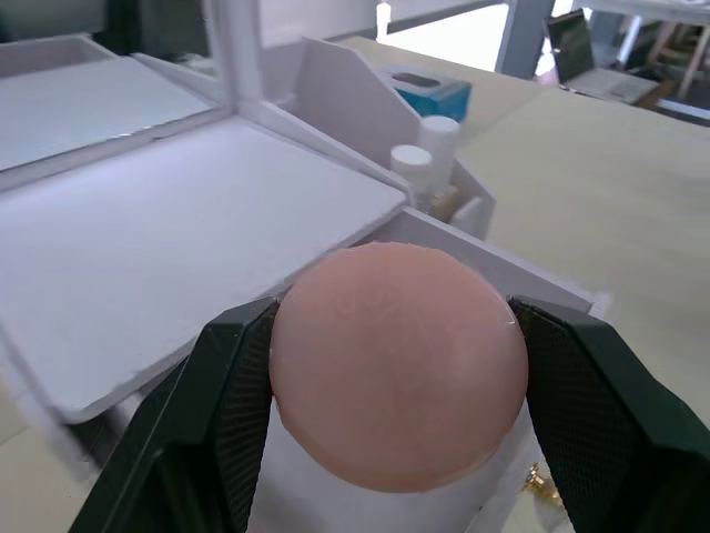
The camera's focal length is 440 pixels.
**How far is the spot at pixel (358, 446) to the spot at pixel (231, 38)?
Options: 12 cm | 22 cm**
22 cm

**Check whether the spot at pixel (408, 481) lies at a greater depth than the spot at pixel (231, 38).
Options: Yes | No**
No

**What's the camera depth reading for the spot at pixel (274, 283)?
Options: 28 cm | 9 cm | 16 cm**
16 cm

